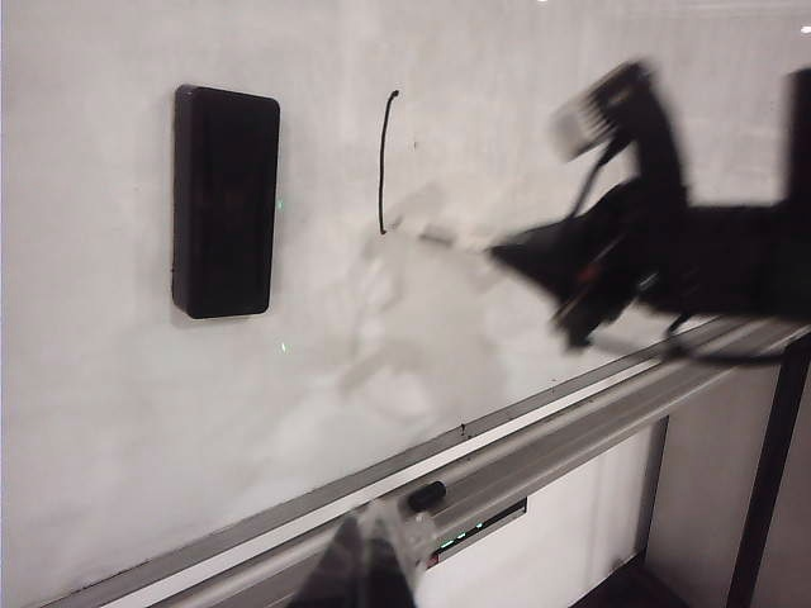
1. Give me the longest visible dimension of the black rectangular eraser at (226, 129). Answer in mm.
124
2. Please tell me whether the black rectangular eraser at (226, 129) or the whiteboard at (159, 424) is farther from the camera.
whiteboard
